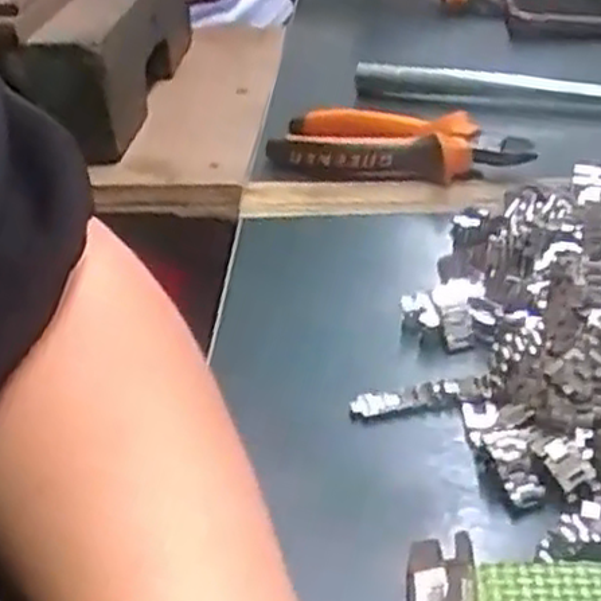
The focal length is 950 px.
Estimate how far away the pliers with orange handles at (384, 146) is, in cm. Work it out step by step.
Opposite edges: (266, 144), (537, 152)
Actual span ≈ 15.4 cm
Span in pixels = sqrt((537 - 266)^2 + (152 - 144)^2) = 271 px
Depth = focal length * actual span / span in pixels = 950 * 15.4 / 271 = 54.0 cm
